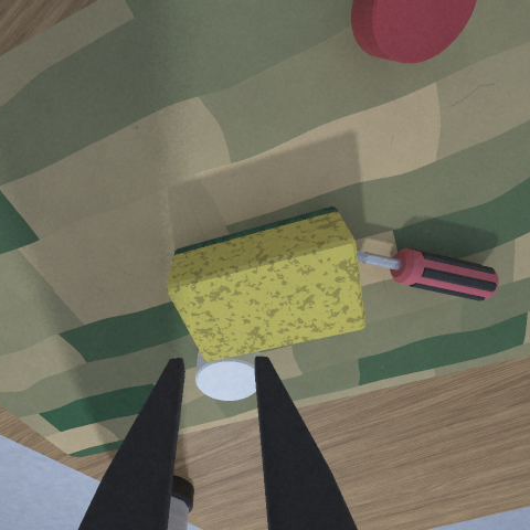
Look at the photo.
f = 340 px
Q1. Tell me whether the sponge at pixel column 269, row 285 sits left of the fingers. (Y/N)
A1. N.

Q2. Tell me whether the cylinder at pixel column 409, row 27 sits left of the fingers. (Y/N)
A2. N.

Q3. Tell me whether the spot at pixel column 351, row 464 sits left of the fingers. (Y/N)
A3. N.

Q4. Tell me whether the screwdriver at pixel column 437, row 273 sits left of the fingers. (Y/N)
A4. N.

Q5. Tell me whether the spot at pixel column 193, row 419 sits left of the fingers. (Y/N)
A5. Y.

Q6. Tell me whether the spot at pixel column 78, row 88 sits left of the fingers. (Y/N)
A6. Y.

